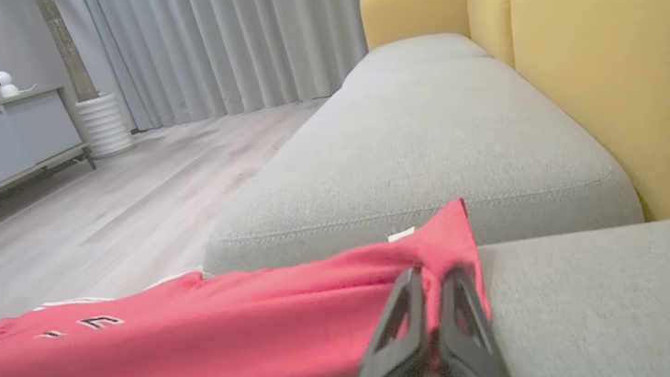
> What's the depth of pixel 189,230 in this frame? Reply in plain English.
1.66 m, roughly.
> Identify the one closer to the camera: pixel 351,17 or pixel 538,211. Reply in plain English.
Pixel 538,211 is closer.
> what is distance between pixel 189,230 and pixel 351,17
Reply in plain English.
Best guess: 2.48 m.
